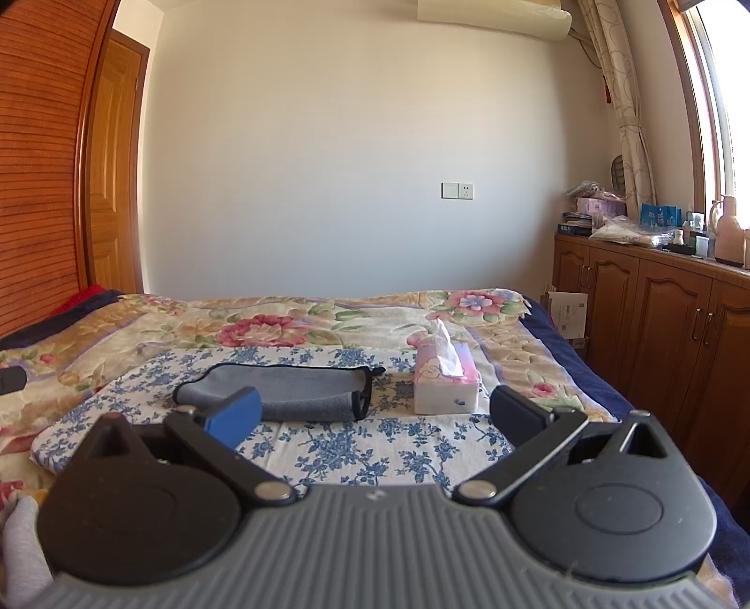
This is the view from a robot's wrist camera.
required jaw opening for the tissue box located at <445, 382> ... 8.8 centimetres
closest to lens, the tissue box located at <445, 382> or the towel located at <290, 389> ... The tissue box
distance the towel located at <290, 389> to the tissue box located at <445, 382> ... 23.4 centimetres
